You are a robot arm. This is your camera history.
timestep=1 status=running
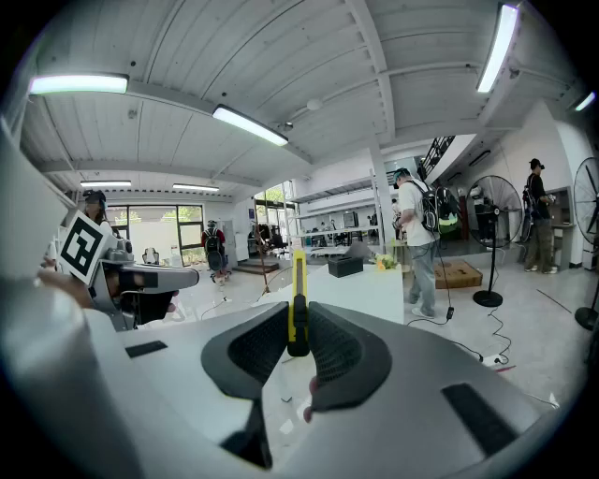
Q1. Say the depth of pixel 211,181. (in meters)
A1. 3.68

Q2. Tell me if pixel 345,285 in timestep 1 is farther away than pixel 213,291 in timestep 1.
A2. no

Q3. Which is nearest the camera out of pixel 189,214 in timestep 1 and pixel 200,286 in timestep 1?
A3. pixel 200,286 in timestep 1

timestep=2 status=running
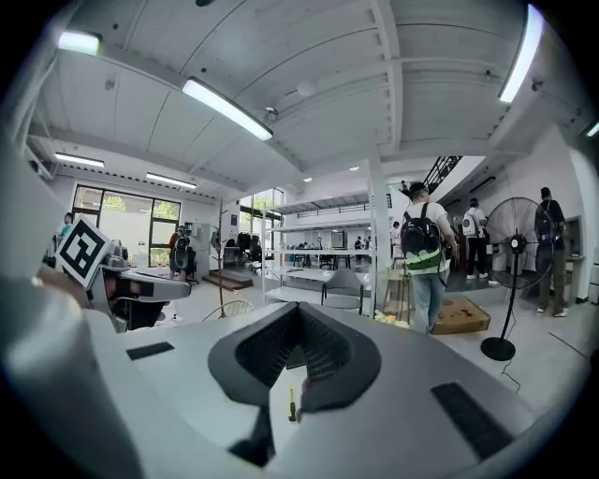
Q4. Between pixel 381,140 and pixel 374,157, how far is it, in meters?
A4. 0.35

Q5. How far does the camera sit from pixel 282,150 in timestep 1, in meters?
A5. 2.83

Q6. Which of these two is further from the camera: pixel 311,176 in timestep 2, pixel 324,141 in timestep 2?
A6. pixel 311,176 in timestep 2

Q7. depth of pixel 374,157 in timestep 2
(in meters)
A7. 2.18

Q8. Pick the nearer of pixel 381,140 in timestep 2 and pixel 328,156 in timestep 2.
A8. pixel 381,140 in timestep 2

